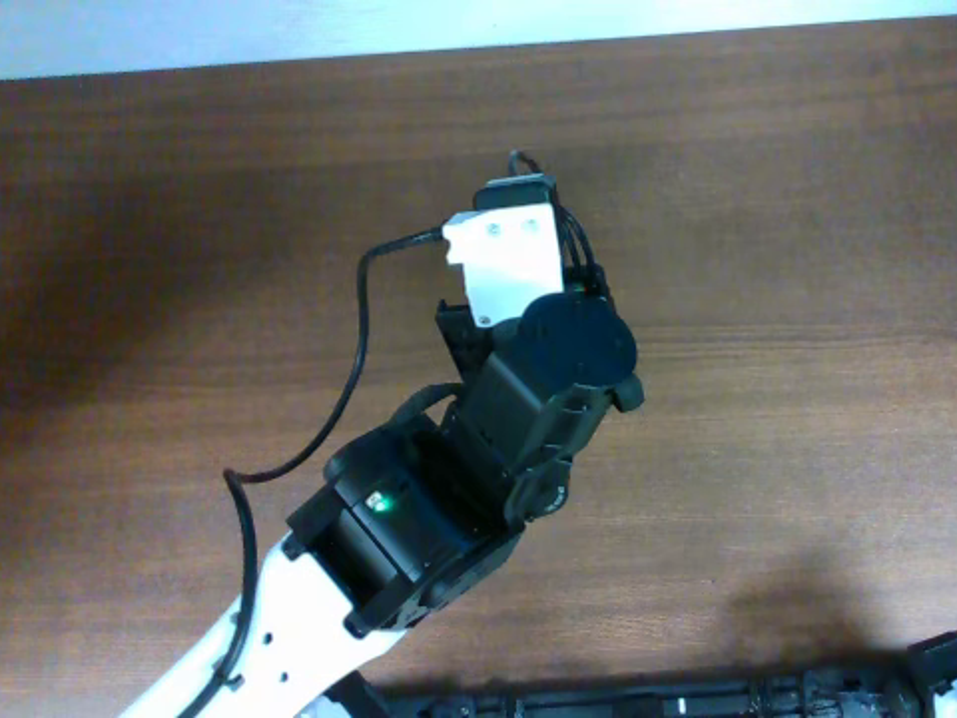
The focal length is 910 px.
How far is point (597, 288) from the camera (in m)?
0.507
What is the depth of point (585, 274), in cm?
51.4
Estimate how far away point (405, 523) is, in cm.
40.0
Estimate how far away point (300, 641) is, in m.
0.391
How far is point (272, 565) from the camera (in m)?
0.402
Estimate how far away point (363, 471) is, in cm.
40.9
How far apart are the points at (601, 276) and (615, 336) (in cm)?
10.3
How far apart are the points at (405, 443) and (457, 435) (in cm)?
2.4
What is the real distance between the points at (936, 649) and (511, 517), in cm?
44.1
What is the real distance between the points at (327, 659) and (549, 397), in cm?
14.8
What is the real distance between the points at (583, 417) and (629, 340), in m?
0.042
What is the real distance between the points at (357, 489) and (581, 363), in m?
0.115
